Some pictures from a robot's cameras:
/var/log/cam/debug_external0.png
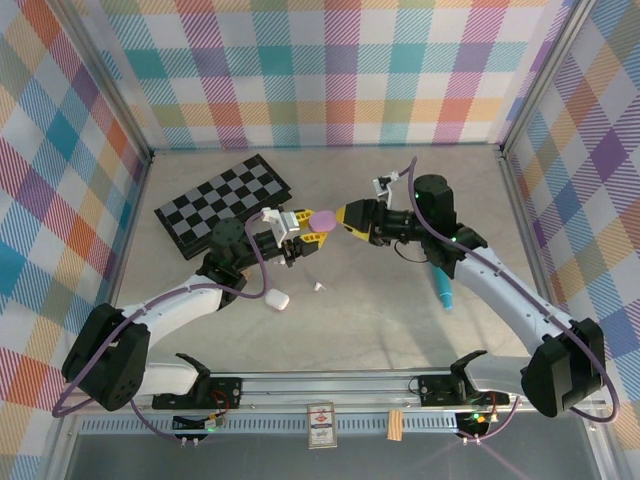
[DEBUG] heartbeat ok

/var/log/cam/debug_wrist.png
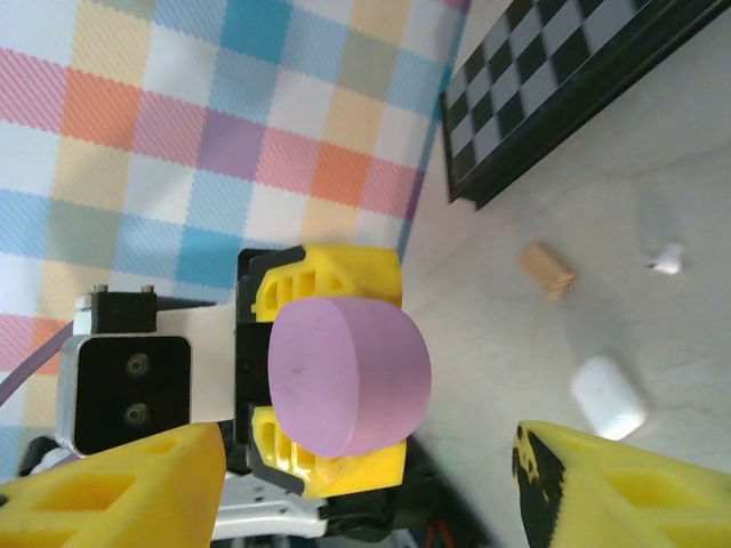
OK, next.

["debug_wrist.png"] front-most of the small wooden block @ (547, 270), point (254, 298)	point (254, 298)
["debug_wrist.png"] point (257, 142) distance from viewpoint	0.68 m
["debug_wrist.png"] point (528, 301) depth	0.45 m
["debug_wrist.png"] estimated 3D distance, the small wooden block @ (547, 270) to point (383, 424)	0.36 m
